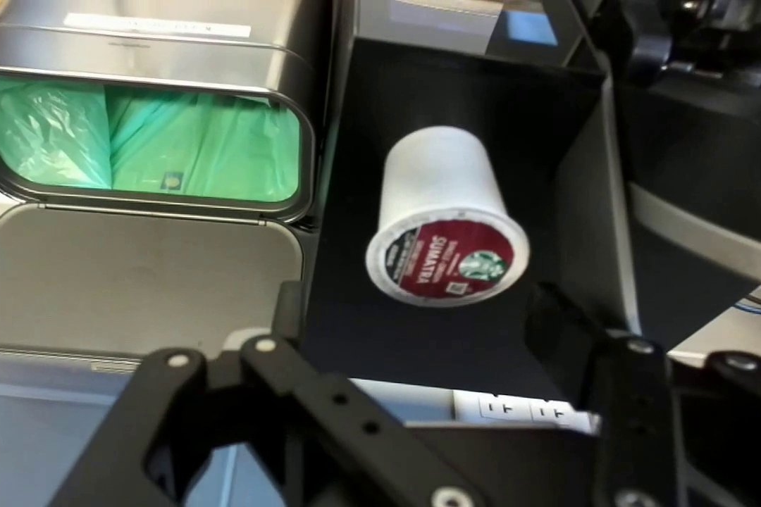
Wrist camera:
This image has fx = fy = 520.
**Question:** Does the white container measure less than 2.3 cm from side to side? Return a boolean.
**Answer:** false

**Question:** How far does the coffee maker lie from the point of view of this shot? (in centimeters)
**Answer:** The camera is 27.9 cm from the coffee maker.

**Question:** Need depth of the white container from the camera. (in centimeters)
**Answer:** I'd estimate 14.6 cm.

**Question:** The metal bin or the green liner, which one's closer?
**Answer:** It looks like the metal bin is nearer.

